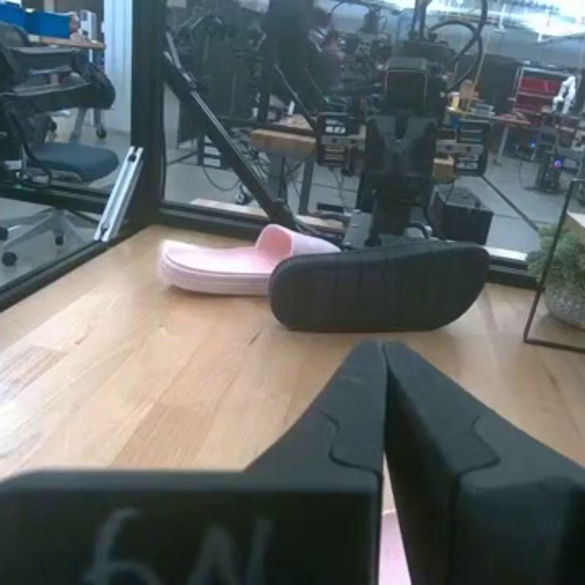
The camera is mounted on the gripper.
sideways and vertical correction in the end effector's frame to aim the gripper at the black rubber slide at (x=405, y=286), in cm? right 6.5 cm, then down 12.5 cm
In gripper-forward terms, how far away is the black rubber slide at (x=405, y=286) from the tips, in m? 0.400 m
